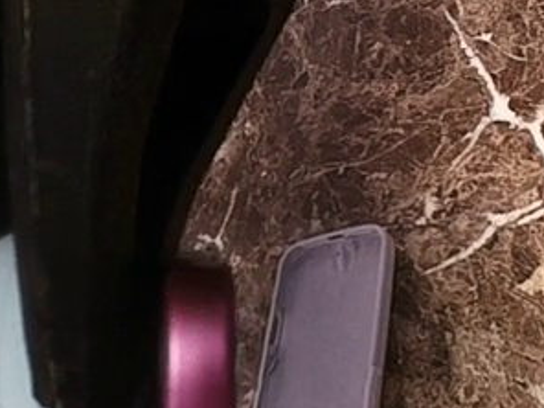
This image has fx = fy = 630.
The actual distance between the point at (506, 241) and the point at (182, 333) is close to 0.261 metres.
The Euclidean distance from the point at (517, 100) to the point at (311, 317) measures 0.165 metres.
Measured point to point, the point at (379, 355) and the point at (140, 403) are 0.247 metres apart.
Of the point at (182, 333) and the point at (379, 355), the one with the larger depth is the point at (379, 355).
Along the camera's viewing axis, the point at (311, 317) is 0.349 metres out.
